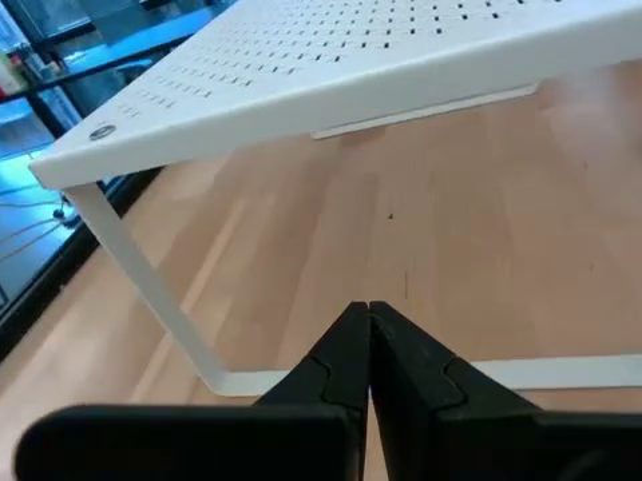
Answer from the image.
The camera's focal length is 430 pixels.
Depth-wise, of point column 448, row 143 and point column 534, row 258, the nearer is point column 534, row 258.
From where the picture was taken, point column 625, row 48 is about 10.3 centimeters away.
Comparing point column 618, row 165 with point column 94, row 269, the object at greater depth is point column 94, row 269.
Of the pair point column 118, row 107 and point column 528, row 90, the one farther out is point column 528, row 90.
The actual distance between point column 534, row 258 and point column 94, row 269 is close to 38.0 centimeters.
